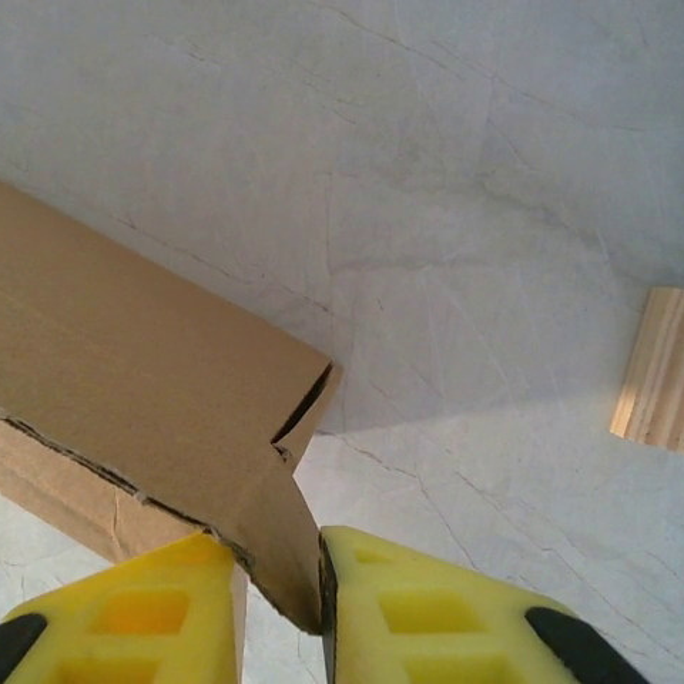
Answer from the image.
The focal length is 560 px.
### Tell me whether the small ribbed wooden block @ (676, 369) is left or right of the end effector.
Relative to the gripper, the small ribbed wooden block @ (676, 369) is on the right.

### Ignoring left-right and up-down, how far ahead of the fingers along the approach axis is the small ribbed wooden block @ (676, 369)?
The small ribbed wooden block @ (676, 369) lies ahead of the gripper tips, along the gripper axis, by 11.5 cm.

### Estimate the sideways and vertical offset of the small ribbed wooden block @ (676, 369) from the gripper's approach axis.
Aligning the claw with the small ribbed wooden block @ (676, 369) in the tool frame takes 14.9 cm to the right and 2.8 cm down.

